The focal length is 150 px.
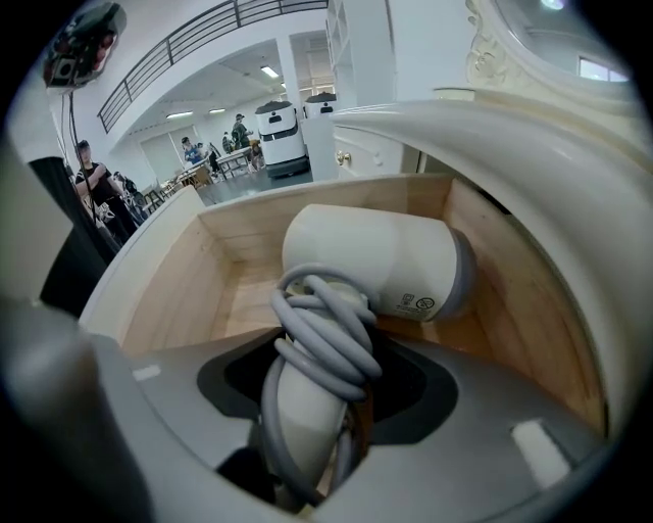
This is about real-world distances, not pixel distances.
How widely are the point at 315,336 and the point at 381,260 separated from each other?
0.06m

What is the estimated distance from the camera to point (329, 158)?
1.01 m

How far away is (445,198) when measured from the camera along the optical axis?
0.13 meters

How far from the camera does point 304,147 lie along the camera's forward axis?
6.909 ft

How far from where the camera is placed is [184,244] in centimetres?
10.9

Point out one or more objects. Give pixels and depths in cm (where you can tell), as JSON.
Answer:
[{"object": "open wooden drawer", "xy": [173, 281]}, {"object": "white hair dryer", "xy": [371, 265], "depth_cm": 9.2}]

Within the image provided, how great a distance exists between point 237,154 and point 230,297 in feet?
13.46

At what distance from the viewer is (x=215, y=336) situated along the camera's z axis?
121 millimetres

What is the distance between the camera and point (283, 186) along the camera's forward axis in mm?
2002

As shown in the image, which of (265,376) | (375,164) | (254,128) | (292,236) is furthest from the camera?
(254,128)

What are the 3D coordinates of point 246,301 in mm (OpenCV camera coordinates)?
(-80, 43, 141)

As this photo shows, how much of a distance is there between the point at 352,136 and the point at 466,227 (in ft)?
0.86

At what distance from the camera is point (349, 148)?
0.940 ft

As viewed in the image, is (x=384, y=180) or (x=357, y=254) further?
(x=384, y=180)

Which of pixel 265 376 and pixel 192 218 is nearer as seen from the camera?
pixel 265 376

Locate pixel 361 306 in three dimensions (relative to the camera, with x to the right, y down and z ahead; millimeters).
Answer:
(18, 25, 78)

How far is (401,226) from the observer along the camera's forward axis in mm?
86

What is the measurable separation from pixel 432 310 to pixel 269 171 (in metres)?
2.68
